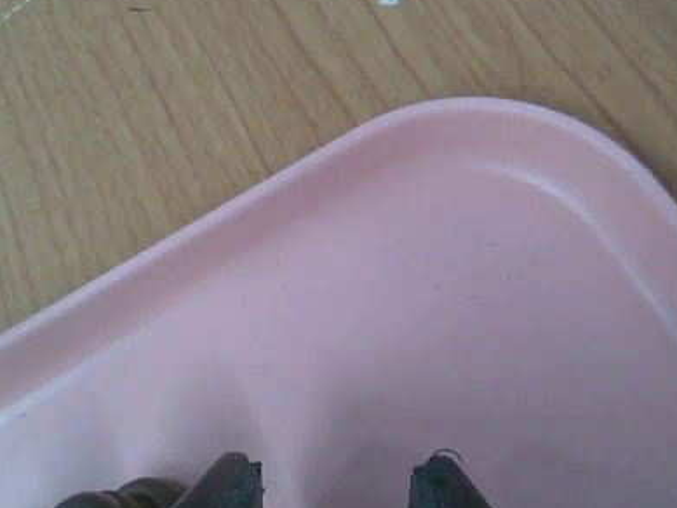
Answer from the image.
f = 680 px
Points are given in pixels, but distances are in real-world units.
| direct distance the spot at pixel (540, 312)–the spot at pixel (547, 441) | 2.0 centimeters |
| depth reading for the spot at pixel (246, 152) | 13.5 centimeters |
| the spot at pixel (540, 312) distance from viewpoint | 11.2 centimeters |
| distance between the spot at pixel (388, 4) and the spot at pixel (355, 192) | 4.5 centimeters |
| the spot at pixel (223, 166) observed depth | 13.5 centimeters |
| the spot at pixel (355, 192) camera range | 12.3 centimeters |
